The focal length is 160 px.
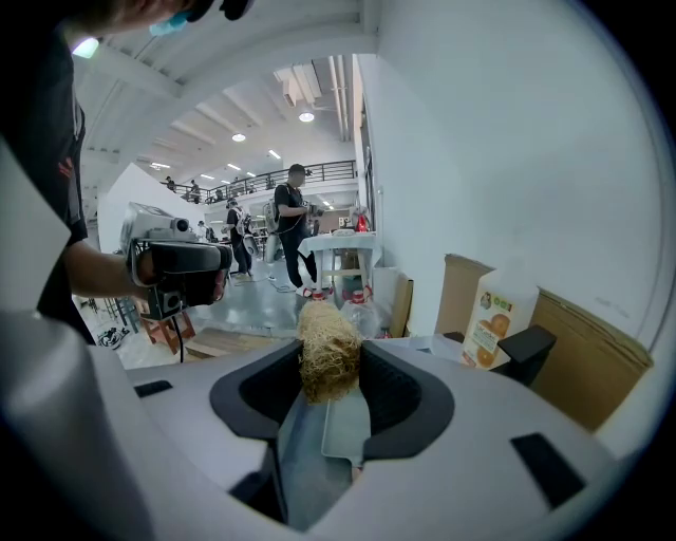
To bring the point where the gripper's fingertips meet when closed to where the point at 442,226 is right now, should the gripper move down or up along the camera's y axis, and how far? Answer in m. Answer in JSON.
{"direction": "up", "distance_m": 0.208}

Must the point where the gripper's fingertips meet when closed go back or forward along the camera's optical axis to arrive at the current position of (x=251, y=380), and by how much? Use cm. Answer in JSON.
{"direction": "back", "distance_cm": 5.0}

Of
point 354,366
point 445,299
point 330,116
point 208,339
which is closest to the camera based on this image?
point 354,366

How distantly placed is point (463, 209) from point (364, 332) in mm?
780

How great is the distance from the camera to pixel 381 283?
116.0cm

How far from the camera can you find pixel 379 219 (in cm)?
191.0

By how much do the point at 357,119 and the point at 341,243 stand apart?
569.2 cm

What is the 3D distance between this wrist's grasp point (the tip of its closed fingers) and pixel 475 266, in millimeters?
470

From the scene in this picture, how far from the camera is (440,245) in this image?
1.896ft

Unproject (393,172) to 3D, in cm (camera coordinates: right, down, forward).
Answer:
(49.8, -78.5, 119.7)

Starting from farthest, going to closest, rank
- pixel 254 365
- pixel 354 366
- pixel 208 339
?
1. pixel 208 339
2. pixel 354 366
3. pixel 254 365

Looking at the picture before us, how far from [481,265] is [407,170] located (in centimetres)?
81.3

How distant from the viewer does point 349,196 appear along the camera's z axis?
5966mm

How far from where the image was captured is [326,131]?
4.910 metres

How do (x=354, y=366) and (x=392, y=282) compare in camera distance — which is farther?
(x=392, y=282)

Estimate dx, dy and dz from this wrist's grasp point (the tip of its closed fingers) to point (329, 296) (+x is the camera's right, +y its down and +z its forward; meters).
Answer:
(-0.028, 0.144, 0.899)

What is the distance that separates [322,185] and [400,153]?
5746 millimetres

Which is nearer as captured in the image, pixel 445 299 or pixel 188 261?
pixel 188 261

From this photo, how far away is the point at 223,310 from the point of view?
197.4cm

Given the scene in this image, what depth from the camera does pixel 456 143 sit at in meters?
0.370

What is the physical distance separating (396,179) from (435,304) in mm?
992

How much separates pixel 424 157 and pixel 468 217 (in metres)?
0.438

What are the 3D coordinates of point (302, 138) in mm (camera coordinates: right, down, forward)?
(-1181, -4694, 4962)

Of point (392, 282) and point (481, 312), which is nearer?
point (481, 312)

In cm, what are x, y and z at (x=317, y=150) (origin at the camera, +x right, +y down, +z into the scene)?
(-64.9, -436.7, 529.3)

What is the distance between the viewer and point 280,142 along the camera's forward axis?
493.0cm

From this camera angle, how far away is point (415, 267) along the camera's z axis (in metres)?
0.869
